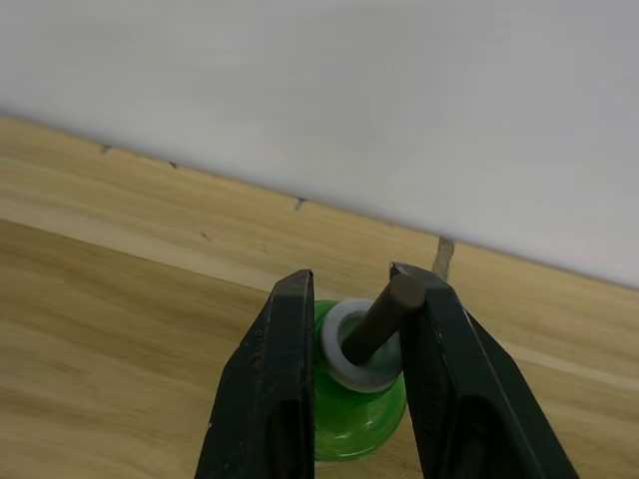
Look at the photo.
**Give me the depth of the green liquid bottle seen at column 353, row 404. Measure in centimeters. No need to be exact. Spell it out.**
nine centimetres

**Need to know the nearer one: the dark wick rod seen at column 384, row 314 or the surface at column 32, row 353.**
the dark wick rod seen at column 384, row 314

**How far from the camera would you say the surface at column 359, row 332 is in centimeters? No need to be exact. Spell it out.**
eight centimetres

**How far is the surface at column 71, row 137 from me, looking through this camera in centimeters? No need to be exact. Spell it out.**
twenty-two centimetres

**Could you estimate how far the surface at column 373, row 208 is from the camera in centimeters? No need to be exact. Spell it out.**
twenty-three centimetres

